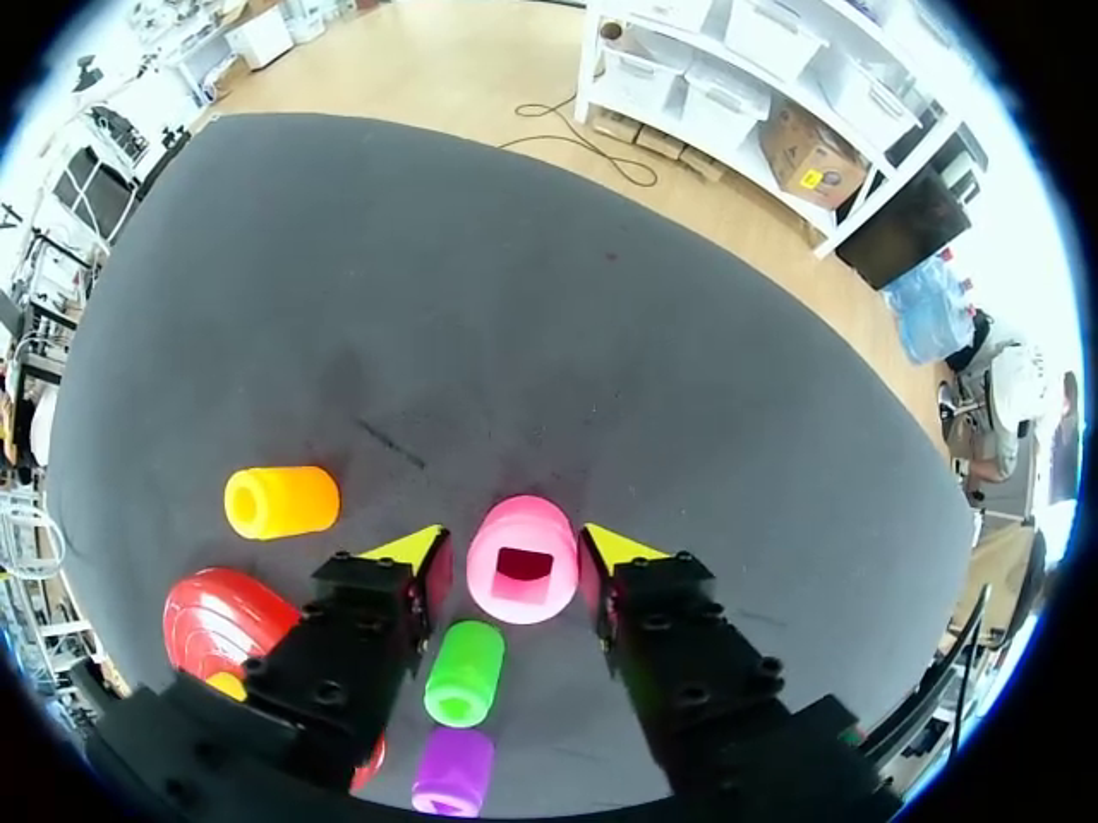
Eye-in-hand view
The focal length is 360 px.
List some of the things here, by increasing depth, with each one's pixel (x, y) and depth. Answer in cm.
- green plastic cup: [464, 679], 9.6 cm
- orange plastic cup: [287, 501], 11.6 cm
- white shelf: [748, 160], 86.5 cm
- cardboard box: [707, 167], 96.4 cm
- cardboard box: [649, 138], 99.6 cm
- cardboard box: [625, 129], 101.4 cm

